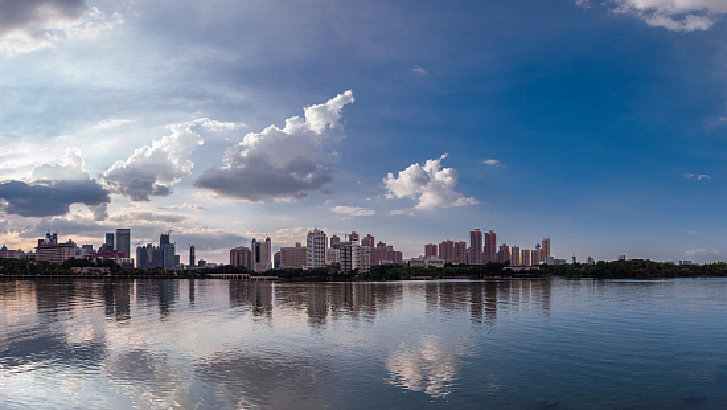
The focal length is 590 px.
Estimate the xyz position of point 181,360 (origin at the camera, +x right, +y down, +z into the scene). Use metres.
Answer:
(-8.86, 7.66, 30.21)

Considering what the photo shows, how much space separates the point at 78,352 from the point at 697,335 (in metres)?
36.2

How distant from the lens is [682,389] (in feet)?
70.9

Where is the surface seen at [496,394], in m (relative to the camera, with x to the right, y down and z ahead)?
(4.94, 6.94, 21.63)

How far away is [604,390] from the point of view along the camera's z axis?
21.7m

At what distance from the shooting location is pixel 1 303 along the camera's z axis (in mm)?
69894

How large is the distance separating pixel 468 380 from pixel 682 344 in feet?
52.6

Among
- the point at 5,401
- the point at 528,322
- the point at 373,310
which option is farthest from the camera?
the point at 373,310

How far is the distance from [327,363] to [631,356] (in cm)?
1510

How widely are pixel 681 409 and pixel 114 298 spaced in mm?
76455

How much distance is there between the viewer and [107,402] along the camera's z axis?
2150cm

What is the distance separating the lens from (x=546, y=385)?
75.2ft

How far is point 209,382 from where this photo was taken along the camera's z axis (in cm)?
2453

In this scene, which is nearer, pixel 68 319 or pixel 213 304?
pixel 68 319

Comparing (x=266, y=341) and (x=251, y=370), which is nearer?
(x=251, y=370)

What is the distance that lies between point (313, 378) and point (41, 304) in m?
54.1

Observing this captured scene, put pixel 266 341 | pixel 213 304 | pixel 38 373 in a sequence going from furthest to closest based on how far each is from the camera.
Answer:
pixel 213 304 → pixel 266 341 → pixel 38 373

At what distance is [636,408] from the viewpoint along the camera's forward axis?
1912cm

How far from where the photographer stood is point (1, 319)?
50.7 m

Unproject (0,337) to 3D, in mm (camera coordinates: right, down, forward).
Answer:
(-22370, 8214, 38648)

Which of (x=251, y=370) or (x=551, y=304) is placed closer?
(x=251, y=370)

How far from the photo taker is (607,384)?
75.0ft

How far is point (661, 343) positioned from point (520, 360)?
1045cm
